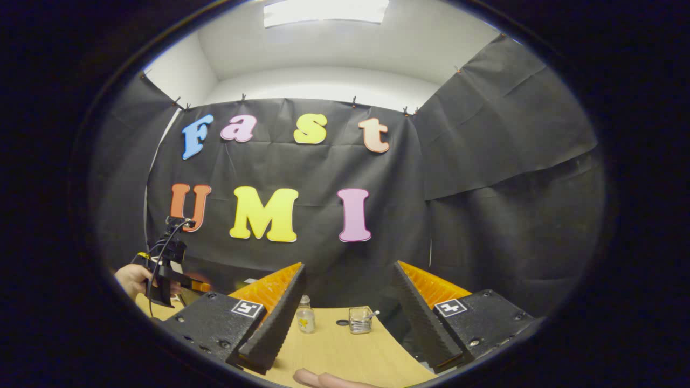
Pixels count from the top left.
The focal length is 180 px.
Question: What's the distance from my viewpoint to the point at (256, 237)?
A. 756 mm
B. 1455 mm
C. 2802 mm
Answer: A

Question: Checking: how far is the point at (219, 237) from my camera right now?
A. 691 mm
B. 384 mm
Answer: A

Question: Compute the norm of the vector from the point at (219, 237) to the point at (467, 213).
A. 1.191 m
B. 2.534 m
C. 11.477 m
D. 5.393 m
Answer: A

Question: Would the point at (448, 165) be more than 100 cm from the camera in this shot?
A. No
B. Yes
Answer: A

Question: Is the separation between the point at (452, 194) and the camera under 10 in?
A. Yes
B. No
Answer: B

